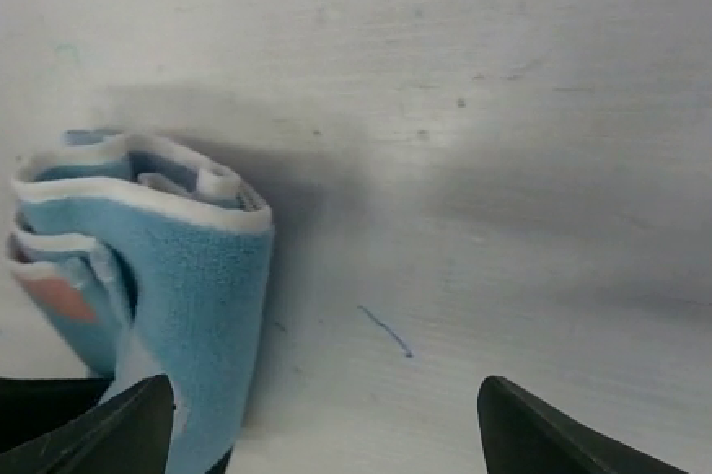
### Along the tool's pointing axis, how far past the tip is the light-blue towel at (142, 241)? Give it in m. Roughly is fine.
0.05 metres

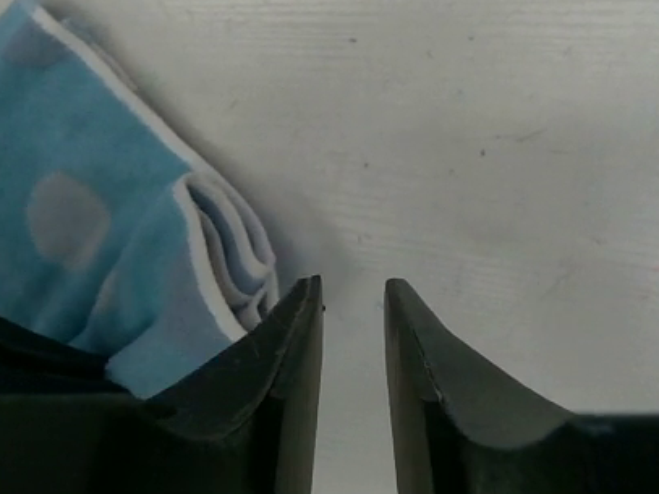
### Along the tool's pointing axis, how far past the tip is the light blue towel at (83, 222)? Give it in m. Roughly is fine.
0.09 metres

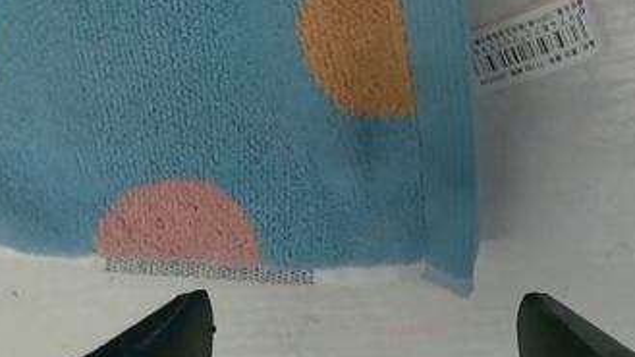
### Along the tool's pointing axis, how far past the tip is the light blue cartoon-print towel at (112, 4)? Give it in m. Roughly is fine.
0.07 metres

